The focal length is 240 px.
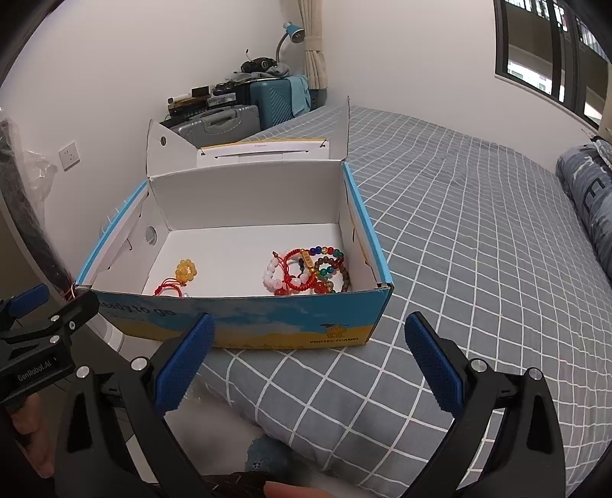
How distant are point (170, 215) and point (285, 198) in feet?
0.718

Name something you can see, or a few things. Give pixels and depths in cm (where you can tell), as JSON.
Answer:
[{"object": "bed", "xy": [459, 230], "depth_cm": 41.8}, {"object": "window", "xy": [543, 46]}, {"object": "yellow bead bracelet", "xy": [186, 271]}, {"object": "red cord bracelet", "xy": [168, 285]}, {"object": "rolled dark quilt", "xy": [589, 192]}]

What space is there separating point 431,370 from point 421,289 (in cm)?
25.0

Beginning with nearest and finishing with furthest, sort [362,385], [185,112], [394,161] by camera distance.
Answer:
[362,385] → [394,161] → [185,112]

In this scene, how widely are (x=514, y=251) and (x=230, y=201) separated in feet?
1.877

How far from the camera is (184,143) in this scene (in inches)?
17.70

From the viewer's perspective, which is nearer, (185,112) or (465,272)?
(465,272)

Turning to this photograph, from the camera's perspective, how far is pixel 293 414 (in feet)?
0.647

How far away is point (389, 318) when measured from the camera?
276 millimetres

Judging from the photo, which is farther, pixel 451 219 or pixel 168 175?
pixel 451 219

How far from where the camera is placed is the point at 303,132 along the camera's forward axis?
926 millimetres

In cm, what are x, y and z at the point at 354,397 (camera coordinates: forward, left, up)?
(20.1, -4.1, -14.9)

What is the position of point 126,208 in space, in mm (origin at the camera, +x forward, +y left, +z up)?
(263, 275, 61)

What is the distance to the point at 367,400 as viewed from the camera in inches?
7.75

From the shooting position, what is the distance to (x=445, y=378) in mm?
66

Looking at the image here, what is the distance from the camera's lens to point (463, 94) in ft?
2.638

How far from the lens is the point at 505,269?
32.8cm

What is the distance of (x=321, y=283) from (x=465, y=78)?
123.7 cm
